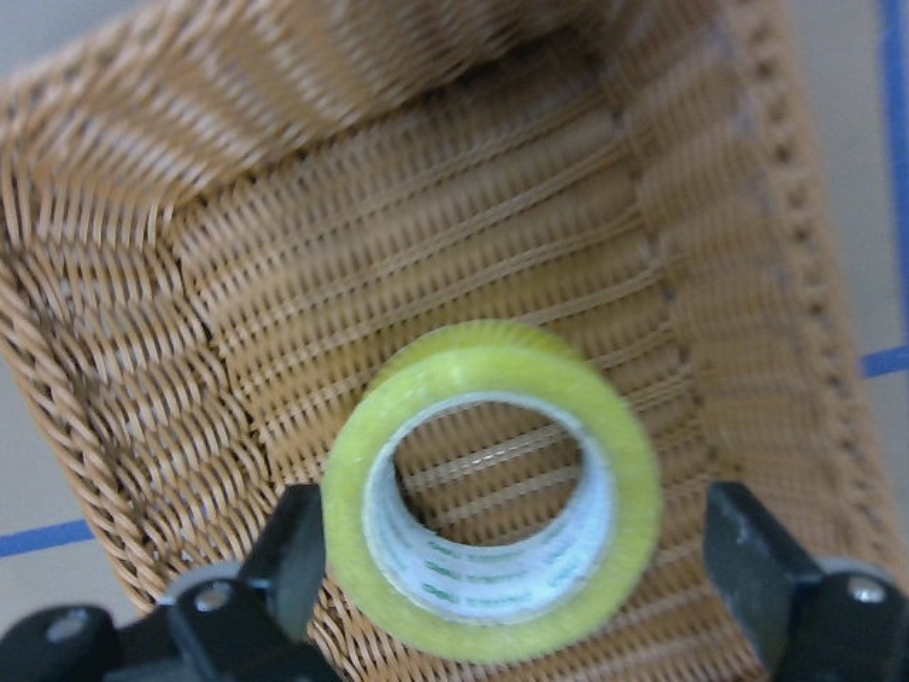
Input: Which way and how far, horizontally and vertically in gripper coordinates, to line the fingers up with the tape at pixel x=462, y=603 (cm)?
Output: Left by 1.4 cm, down by 7.4 cm.
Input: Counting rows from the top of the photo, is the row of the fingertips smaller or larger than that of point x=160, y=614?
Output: Smaller.
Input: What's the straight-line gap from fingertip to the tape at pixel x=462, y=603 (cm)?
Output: Around 10.2 cm.
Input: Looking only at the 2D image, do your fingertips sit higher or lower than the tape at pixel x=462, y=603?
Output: Higher.
